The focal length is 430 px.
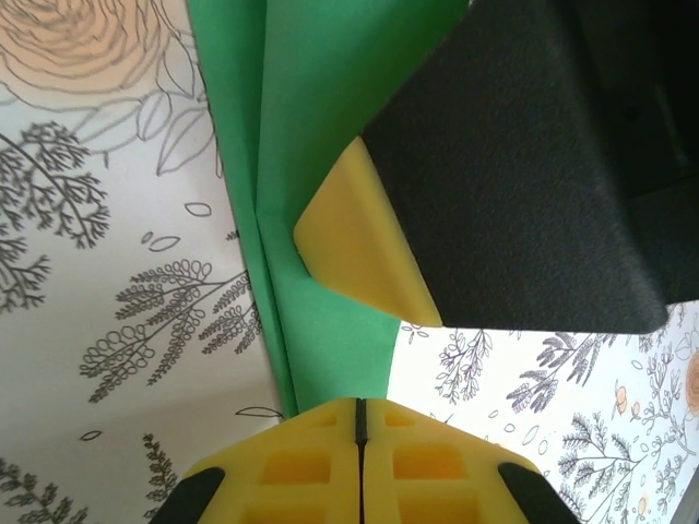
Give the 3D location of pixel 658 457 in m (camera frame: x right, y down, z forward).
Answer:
(0.171, 0.110, 0.237)

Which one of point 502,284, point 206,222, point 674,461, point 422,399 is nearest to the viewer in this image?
point 502,284

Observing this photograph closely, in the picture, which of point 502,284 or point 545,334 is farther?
point 545,334

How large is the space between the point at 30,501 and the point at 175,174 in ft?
0.218

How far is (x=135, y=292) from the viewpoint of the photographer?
0.085 meters

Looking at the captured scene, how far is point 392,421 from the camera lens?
3.10 inches

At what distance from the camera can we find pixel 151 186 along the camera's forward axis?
3.42 inches

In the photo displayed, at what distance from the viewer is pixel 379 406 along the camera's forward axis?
3.30 inches

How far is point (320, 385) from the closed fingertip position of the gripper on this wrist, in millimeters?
16

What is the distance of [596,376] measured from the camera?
0.195 metres

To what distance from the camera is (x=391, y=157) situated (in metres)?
0.068

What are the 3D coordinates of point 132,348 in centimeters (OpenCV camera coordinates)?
(-4.4, 1.7, 8.5)

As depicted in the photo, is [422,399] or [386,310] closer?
[386,310]

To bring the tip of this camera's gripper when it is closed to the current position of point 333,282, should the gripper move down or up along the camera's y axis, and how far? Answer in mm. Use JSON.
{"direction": "up", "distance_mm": 30}

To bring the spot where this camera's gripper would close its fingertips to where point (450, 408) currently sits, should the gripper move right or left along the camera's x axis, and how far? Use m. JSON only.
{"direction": "right", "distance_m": 0.030}

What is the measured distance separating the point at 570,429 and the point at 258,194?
16.9 cm

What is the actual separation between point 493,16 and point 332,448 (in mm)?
67

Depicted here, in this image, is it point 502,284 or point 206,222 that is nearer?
point 502,284

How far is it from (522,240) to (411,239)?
18mm

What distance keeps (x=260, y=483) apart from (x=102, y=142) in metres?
0.069

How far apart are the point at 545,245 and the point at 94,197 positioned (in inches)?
3.20

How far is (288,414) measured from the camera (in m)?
0.105

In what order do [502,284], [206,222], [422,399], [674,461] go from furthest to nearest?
1. [674,461]
2. [422,399]
3. [206,222]
4. [502,284]

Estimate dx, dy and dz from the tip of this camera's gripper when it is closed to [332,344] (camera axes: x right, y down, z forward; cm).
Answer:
(-0.7, -1.4, 1.2)

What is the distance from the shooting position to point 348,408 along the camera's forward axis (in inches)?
3.29

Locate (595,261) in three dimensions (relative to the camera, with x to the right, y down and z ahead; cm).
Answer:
(3.6, 0.0, 6.2)

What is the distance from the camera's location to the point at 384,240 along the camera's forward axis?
74 mm
